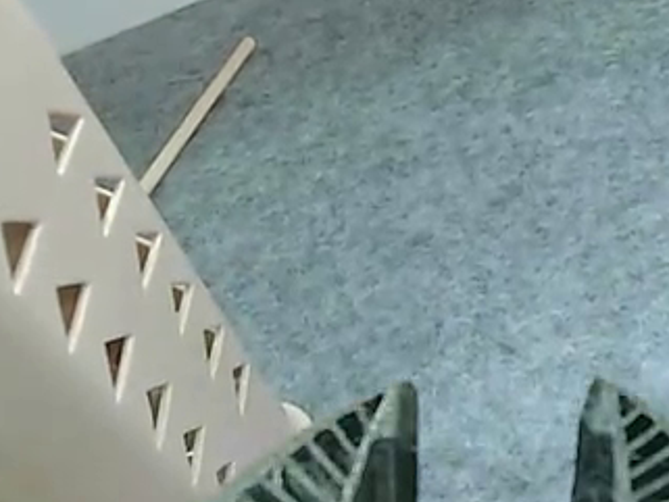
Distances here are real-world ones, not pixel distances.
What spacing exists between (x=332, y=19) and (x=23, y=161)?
274mm

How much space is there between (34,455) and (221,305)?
0.15m

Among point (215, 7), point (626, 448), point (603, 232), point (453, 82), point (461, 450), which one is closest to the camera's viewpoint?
point (626, 448)

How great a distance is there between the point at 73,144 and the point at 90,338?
0.04 metres

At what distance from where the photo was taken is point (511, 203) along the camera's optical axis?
0.31m

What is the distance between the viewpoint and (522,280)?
0.931 feet

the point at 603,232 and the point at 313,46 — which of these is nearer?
the point at 603,232

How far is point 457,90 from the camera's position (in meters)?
0.36

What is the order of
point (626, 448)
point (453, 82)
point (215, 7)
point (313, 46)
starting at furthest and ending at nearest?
point (215, 7)
point (313, 46)
point (453, 82)
point (626, 448)

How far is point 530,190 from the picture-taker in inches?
12.16

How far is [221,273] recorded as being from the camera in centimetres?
33.0

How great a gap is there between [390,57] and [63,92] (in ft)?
0.73

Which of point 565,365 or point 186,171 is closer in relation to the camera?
point 565,365

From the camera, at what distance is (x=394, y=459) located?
12.1 centimetres

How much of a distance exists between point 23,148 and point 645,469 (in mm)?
112

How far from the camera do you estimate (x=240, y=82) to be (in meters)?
0.41

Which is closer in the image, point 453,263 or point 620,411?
point 620,411

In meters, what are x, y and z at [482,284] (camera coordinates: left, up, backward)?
(-0.045, -0.010, -0.287)

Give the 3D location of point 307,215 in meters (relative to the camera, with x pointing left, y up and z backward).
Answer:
(0.009, 0.013, -0.336)

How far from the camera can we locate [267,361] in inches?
11.66

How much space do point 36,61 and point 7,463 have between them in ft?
0.23

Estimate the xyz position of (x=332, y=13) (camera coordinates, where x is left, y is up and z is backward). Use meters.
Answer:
(0.001, 0.106, -0.423)

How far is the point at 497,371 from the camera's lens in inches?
10.41
